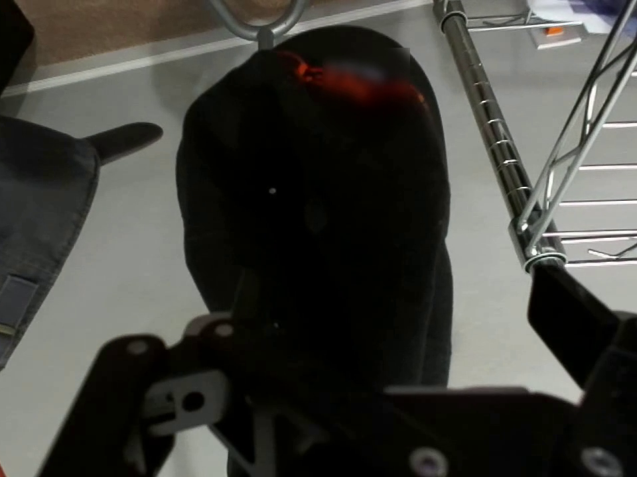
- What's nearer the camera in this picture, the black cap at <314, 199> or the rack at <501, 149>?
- The black cap
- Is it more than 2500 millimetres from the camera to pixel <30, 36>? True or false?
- False
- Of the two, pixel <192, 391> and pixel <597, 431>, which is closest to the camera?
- Pixel <597, 431>
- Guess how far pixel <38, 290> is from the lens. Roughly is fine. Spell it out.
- Two hundred eighty-five millimetres
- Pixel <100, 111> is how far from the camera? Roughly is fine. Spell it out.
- One thousand one hundred fifty-three millimetres
